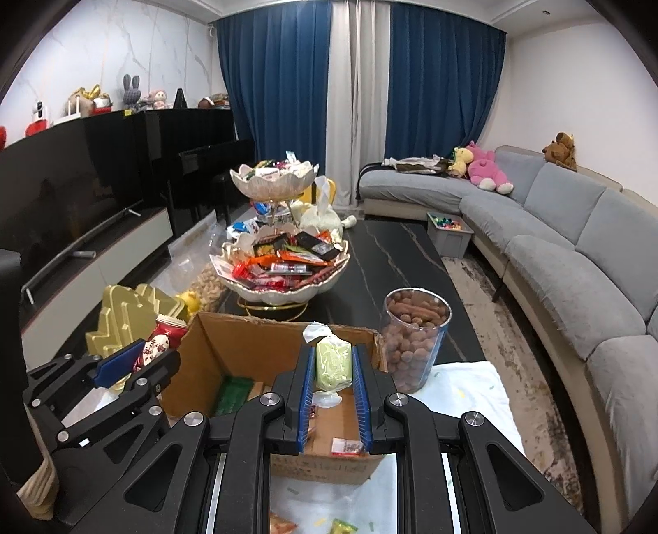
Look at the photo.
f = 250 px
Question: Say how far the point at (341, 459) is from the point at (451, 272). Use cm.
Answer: That's roughly 145.4 centimeters.

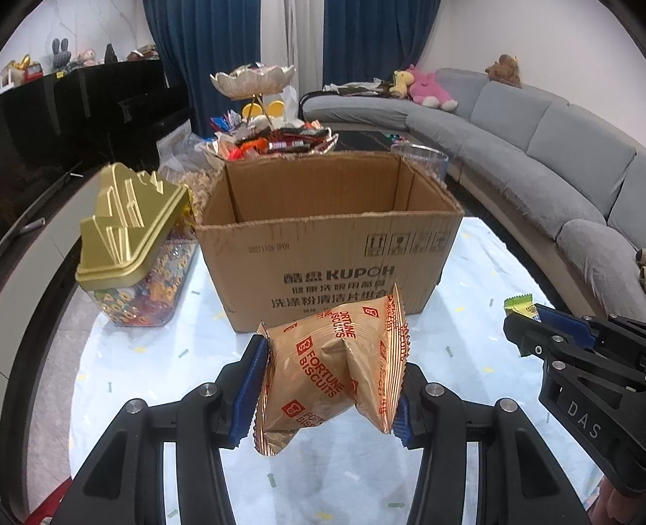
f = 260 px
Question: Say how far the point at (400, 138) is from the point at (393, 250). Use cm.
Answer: That's roughly 178.6 centimeters.

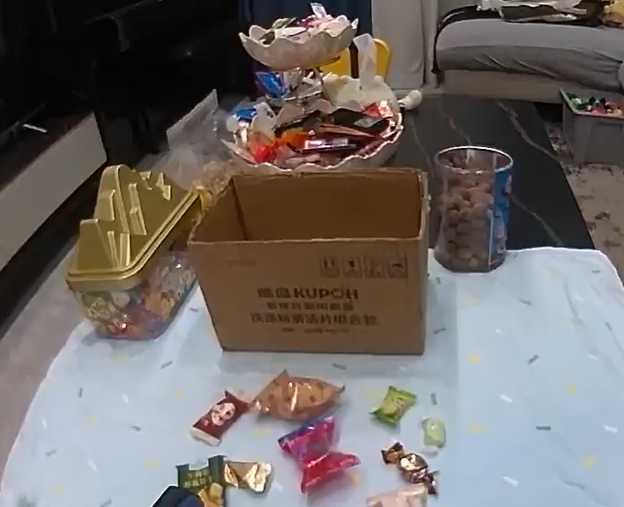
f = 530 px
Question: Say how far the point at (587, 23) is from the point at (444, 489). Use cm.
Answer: That's roughly 229.4 centimeters.

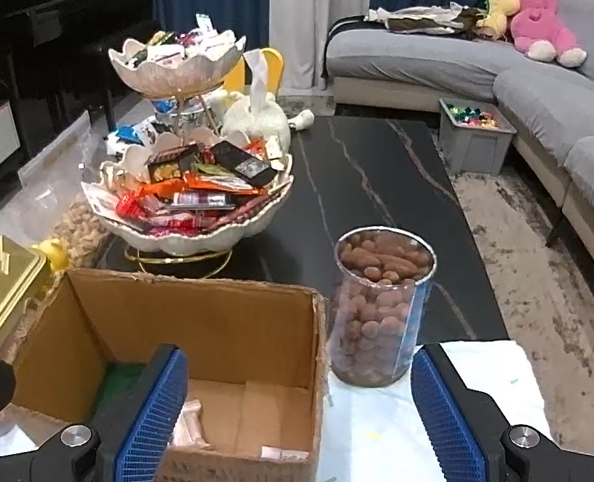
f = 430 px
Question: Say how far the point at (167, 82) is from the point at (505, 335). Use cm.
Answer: That's roughly 53.1 centimeters.

